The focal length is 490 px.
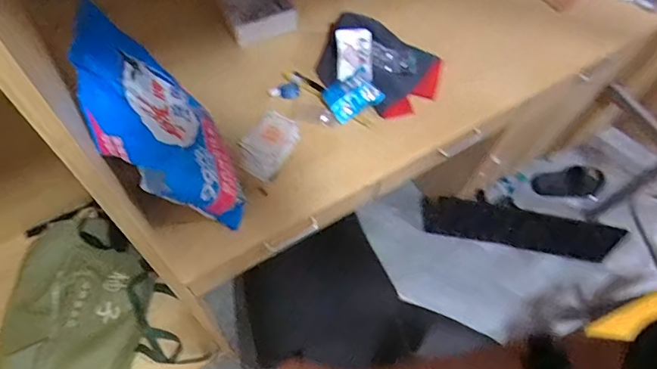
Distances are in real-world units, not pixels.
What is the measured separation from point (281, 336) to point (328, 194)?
67.3 cm

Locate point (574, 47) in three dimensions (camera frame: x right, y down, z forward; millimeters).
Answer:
(574, -321, 1142)

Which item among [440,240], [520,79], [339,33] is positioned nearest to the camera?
[339,33]

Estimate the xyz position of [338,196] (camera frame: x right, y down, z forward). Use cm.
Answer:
(1.8, 2.1, 85.4)

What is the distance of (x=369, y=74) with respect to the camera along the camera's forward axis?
0.854 metres

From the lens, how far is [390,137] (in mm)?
880

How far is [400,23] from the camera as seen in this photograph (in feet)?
4.486

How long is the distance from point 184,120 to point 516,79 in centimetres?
99.3

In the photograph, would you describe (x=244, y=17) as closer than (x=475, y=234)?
Yes

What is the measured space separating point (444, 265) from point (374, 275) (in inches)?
8.47

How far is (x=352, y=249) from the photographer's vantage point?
1.452 m

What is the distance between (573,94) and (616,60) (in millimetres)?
142

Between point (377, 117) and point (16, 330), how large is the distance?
1.067m

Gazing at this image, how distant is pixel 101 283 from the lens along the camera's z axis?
129.3 centimetres

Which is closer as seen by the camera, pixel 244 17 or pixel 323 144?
pixel 323 144

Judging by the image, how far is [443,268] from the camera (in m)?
1.451

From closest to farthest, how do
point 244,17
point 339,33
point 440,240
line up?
point 339,33
point 244,17
point 440,240

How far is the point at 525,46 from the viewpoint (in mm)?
1202

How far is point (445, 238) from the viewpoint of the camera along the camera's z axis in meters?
1.484

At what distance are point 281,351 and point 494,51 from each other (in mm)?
987

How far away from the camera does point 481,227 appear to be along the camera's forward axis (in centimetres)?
147.5

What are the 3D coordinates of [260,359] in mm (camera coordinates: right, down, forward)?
(-186, 481, 1341)

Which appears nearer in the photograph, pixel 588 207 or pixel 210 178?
pixel 210 178
